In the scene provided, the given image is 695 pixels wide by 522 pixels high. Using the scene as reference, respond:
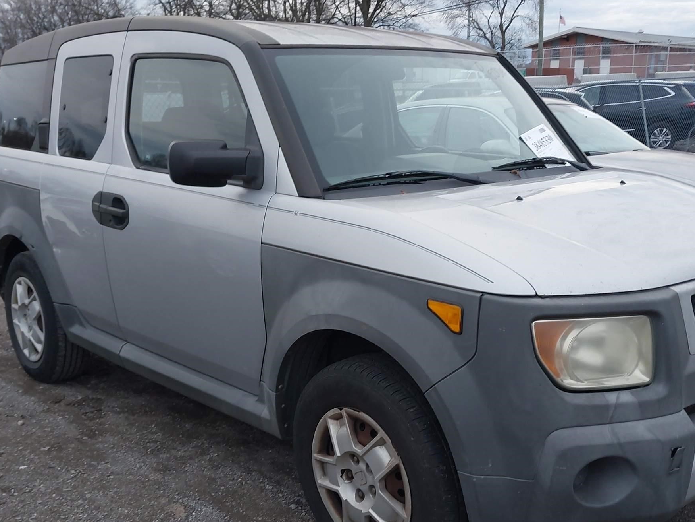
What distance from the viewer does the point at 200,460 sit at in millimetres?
4129

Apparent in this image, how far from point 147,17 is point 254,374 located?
1.94 metres

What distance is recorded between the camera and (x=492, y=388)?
2.41m

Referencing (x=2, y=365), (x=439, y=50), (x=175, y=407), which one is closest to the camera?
(x=439, y=50)

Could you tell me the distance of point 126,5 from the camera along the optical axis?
2293 inches

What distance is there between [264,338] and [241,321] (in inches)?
6.7

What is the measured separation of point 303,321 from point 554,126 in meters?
1.89

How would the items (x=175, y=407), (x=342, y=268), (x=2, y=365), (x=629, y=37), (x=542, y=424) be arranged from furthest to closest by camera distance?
(x=629, y=37) > (x=2, y=365) > (x=175, y=407) > (x=342, y=268) > (x=542, y=424)

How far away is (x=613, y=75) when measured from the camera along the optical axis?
32.5 m

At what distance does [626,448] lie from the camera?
2352 mm

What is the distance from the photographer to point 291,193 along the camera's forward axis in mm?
3155

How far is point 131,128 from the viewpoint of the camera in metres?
4.08

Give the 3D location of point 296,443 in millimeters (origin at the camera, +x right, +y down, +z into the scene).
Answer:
(-200, 721, 3151)

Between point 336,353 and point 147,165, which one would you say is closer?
point 336,353

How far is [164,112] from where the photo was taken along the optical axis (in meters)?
3.88

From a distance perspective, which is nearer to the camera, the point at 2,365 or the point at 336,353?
the point at 336,353

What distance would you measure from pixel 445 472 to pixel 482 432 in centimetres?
25

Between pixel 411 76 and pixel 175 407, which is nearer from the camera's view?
pixel 411 76

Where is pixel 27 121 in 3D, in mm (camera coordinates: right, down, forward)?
(-1946, -848, 5037)

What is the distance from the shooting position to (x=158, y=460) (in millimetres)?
4161

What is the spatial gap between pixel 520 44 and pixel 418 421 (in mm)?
65387

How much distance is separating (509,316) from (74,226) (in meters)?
2.85

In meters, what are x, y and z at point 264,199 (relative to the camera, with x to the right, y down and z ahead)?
(-0.33, -0.24, 3.24)
